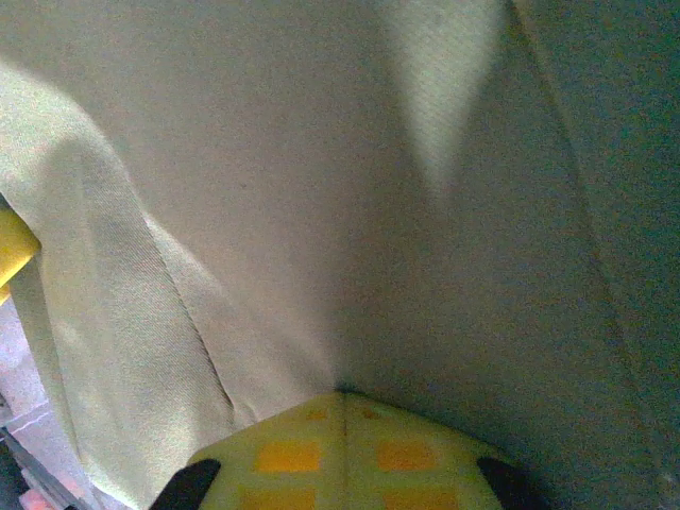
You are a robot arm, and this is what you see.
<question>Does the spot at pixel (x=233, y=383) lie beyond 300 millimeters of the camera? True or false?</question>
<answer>False</answer>
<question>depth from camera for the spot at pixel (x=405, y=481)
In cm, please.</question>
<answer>The camera is separated from the spot at pixel (x=405, y=481) by 6.0 centimeters.</answer>
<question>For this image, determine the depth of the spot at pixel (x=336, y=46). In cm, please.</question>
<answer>The spot at pixel (x=336, y=46) appears at a camera distance of 6.7 centimeters.</answer>
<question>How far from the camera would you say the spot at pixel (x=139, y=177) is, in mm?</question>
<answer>In camera coordinates, the spot at pixel (x=139, y=177) has a depth of 113 millimeters.</answer>
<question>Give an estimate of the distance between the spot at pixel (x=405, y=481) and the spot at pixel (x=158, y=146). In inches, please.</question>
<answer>Between the spot at pixel (x=405, y=481) and the spot at pixel (x=158, y=146), the distance is 3.7 inches.</answer>
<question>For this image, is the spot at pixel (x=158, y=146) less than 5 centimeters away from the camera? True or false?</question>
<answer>False</answer>
